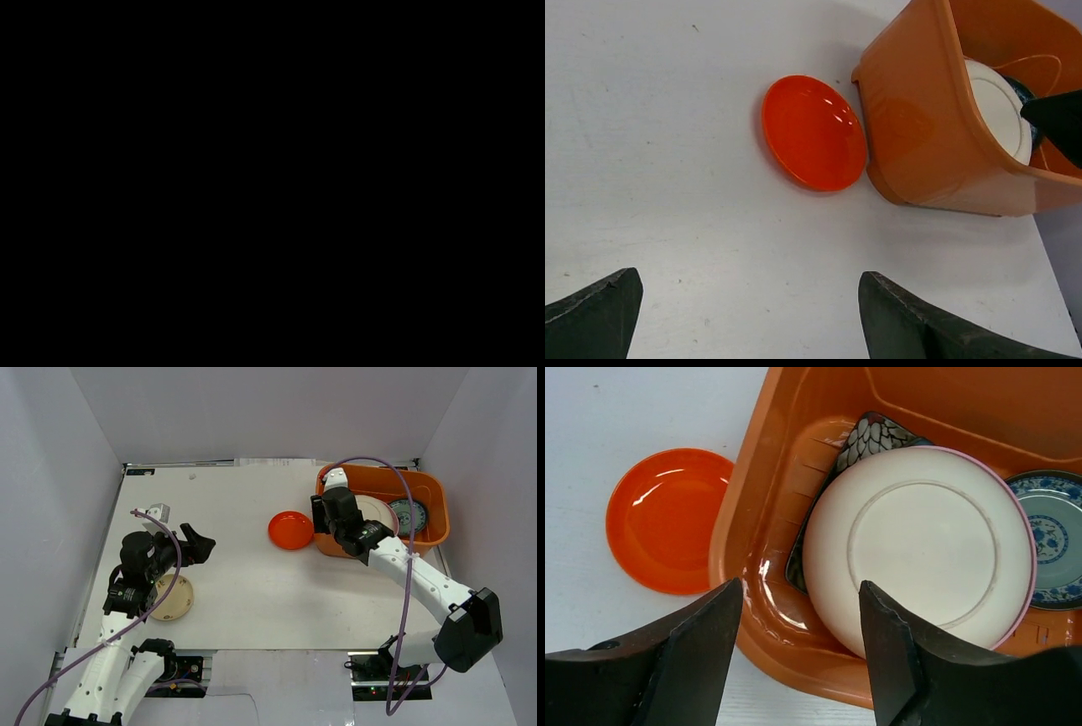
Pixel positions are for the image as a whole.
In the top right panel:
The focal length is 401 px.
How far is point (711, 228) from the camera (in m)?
0.39
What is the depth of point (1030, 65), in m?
0.64
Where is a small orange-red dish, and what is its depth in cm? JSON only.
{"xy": [813, 132], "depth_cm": 48.8}
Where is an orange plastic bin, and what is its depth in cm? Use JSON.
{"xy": [922, 129], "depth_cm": 43.3}
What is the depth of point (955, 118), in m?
0.39
